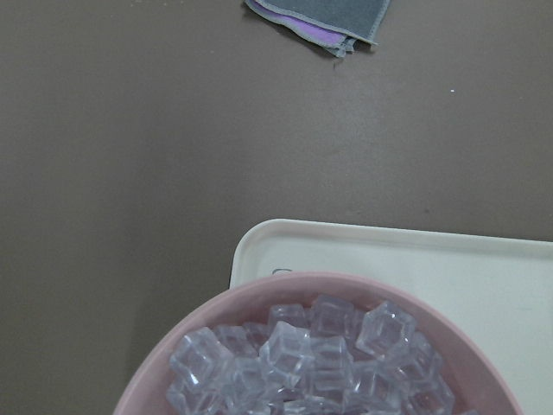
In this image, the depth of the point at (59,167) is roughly 34 cm.
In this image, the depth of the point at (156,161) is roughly 34 cm.
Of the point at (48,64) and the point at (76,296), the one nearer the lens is the point at (76,296).
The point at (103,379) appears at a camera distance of 28 cm.
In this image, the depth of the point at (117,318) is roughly 30 cm.
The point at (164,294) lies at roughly 30 cm from the camera.
